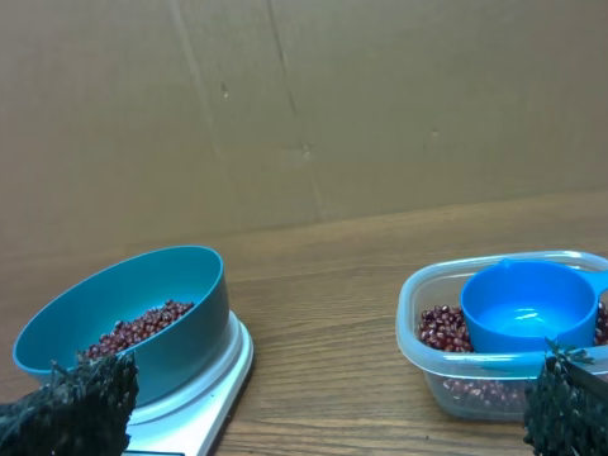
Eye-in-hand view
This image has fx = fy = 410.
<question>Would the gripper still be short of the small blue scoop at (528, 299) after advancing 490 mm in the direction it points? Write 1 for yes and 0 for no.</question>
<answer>0</answer>
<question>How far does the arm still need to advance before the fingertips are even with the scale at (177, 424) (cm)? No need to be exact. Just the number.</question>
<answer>15</answer>
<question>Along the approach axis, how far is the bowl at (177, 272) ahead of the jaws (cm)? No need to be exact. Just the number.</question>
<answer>29</answer>
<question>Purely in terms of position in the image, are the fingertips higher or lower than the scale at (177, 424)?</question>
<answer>higher</answer>
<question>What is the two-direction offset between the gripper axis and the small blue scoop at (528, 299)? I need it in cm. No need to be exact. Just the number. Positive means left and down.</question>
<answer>-15, 11</answer>
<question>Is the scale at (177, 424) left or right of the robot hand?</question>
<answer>left</answer>
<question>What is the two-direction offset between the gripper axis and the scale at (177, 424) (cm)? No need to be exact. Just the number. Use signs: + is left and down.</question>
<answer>12, 20</answer>
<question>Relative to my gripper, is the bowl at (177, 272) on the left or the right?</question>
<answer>left</answer>
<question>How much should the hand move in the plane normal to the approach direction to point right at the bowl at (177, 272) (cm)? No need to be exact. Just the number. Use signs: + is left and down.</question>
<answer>17, 15</answer>
